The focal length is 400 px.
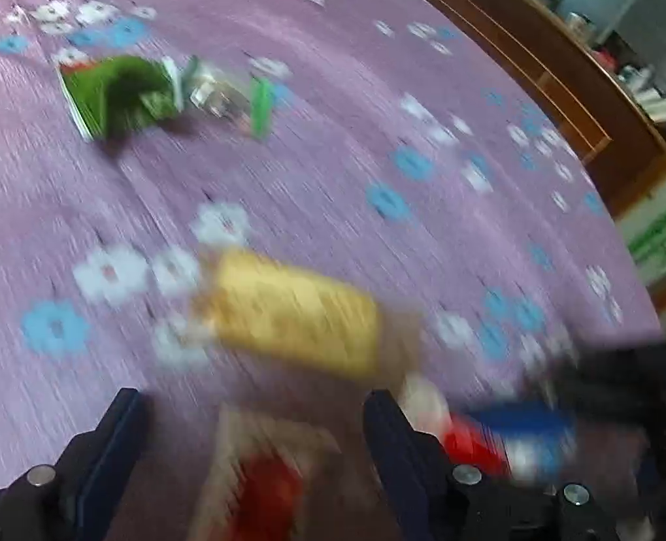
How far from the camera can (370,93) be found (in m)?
0.250

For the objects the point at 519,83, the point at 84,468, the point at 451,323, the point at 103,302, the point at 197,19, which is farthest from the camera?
the point at 519,83

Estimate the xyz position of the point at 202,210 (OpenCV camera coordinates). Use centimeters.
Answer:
(-5.2, -2.5, 15.6)

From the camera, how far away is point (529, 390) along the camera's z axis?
0.188 meters

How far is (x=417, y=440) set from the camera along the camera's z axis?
3.58 inches

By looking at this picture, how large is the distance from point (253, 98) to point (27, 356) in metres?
0.159

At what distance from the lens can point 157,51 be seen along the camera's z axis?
0.193 m

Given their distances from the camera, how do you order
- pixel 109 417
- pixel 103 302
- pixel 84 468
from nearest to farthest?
pixel 84 468
pixel 109 417
pixel 103 302

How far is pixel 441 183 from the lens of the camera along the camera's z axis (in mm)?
234

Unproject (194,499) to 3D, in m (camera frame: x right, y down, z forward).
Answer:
(-0.040, 0.071, 0.104)

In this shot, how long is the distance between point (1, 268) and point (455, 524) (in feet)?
0.516

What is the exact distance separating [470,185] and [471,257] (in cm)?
6.0

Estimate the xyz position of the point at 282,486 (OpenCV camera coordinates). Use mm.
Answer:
(-14, 70, 117)

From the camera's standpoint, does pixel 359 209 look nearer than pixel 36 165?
No

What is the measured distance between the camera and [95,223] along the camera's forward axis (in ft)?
0.436

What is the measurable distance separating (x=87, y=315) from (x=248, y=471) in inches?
2.96

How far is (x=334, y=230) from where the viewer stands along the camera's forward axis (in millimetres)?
180

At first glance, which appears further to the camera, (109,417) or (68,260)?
(68,260)

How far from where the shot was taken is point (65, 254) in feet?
0.400

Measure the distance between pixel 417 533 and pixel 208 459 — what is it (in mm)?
73

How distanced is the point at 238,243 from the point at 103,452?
98mm

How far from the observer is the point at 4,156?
4.96 inches
